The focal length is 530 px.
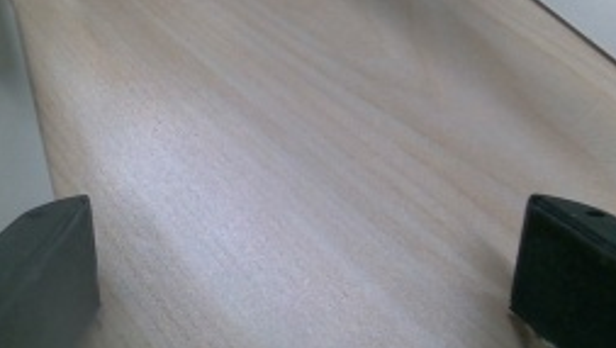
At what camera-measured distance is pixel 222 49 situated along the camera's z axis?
13.4 centimetres

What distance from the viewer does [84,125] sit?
0.392ft

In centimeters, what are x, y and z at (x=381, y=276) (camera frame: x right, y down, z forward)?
(1.4, 2.0, 10.6)

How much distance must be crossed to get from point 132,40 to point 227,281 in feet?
0.230

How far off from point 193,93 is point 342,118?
36 millimetres

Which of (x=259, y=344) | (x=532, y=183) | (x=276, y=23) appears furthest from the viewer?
(x=276, y=23)

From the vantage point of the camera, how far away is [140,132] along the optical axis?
119 millimetres

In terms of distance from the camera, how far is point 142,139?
118 mm

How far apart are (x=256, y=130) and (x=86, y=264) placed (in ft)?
0.169

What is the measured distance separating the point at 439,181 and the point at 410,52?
0.123ft

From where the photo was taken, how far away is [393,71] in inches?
5.25

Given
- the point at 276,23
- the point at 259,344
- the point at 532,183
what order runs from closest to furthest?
the point at 259,344
the point at 532,183
the point at 276,23

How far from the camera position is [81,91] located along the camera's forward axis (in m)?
0.124

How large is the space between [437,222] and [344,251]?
21 millimetres

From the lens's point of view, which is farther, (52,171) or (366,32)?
(366,32)

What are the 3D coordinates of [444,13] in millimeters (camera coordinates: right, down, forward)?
(35, -42, 145)

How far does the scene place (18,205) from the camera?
0.352 ft

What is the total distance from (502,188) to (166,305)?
0.075m

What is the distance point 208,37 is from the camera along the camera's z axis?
0.135 metres

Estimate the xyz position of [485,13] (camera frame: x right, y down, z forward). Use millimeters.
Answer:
(46, -42, 146)

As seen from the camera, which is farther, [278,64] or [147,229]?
[278,64]

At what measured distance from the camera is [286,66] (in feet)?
0.433

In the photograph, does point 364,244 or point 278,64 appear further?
point 278,64
